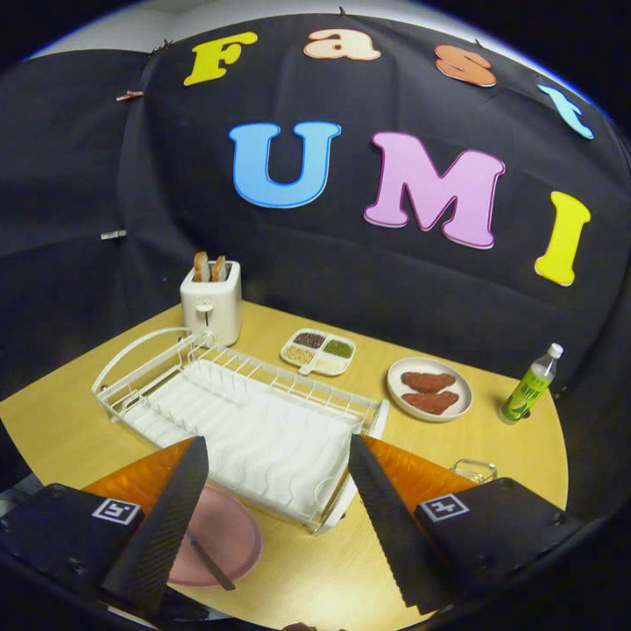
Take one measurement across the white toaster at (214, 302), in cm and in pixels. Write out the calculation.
True size: about 12.3 cm
Edges: (181, 304), (240, 302)
Size in pixels = sqrt((240 - 181)^2 + (304 - 302)^2) = 59 px
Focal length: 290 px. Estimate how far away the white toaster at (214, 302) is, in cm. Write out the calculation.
Depth = focal length * true size / size in pixels = 290 * 12.3 / 59 = 60.5 cm
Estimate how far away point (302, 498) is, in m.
0.310
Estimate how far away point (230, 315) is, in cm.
60.4
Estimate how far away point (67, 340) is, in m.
0.796
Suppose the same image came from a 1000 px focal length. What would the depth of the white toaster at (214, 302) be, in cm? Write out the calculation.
Depth = focal length * true size / size in pixels = 1000 * 12.3 / 59 = 208.5 cm
